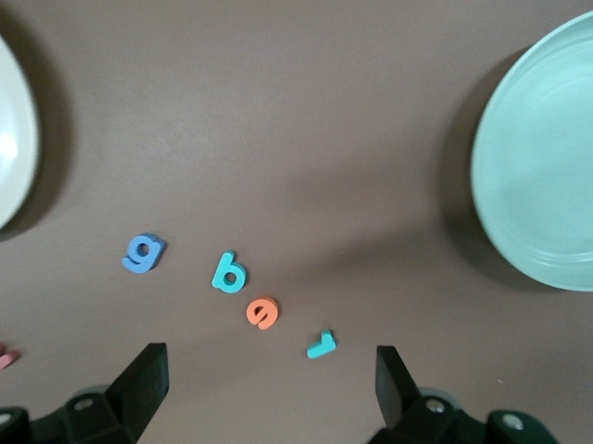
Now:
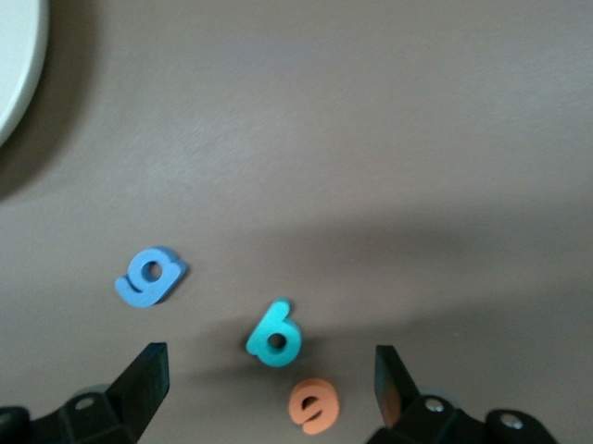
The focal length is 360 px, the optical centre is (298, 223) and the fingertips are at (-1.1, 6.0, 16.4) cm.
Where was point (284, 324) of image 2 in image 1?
[232, 266]
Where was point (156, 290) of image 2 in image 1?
[148, 261]
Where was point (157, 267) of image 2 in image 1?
[146, 246]
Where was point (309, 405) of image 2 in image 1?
[259, 311]
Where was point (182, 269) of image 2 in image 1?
[161, 245]
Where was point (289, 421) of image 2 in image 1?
[249, 323]
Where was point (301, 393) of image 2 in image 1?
[253, 305]
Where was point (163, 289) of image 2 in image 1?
[152, 259]
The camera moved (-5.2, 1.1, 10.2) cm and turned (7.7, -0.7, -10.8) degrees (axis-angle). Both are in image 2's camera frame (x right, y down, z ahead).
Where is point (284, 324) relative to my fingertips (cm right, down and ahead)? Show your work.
Same point in image 1: (232, 266)
Lens distortion: small
Without the rotation = (232, 266) rotated by (-7.7, 0.7, 10.8) degrees = (223, 303)
Disparity in x = 223 - 284 = -61 px
Pixels from centre = 223 - 298 = -75 px
Depth = (focal length * move right - pixels from centre * move ahead) / disparity = (360 * (-5.2) - (-75) * 10.2) / (-61) = (-1872 - (-765)) / (-61) = -1107 / (-61) = 18.1 cm
Right of the camera = (x - centre x) * depth / focal length = (284 - 298) * 18.1 / 360 = -0.7 cm
Down from the camera = (y - centre y) * depth / focal length = (324 - 223) * 18.1 / 360 = 5.1 cm
Offset = (right, down, depth) - fingertips = (-0.7, 5.1, 18.1) - (-1.1, 6.0, 16.4) = (0.4, -0.9, 1.7) cm
Between the fingers? no
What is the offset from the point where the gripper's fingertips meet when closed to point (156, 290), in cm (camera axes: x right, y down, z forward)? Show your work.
Same point in image 1: (148, 261)
Lens distortion: small
Without the rotation = (148, 261) rotated by (-7.7, 0.7, 10.8) degrees = (141, 281)
Disparity in x = 141 - 156 = -15 px
Pixels from centre = 141 - 298 = -157 px
Depth = (focal length * move right - pixels from centre * move ahead) / disparity = (360 * (-5.2) - (-157) * 10.2) / (-15) = (-1872 - (-1601.4)) / (-15) = -270.6 / (-15) = 18.0 cm
Right of the camera = (x - centre x) * depth / focal length = (156 - 298) * 18.0 / 360 = -7.1 cm
Down from the camera = (y - centre y) * depth / focal length = (290 - 223) * 18.0 / 360 = 3.4 cm
Offset = (right, down, depth) - fingertips = (-7.1, 3.4, 18.0) - (-1.1, 6.0, 16.4) = (-6.0, -2.6, 1.6) cm
Between the fingers? no
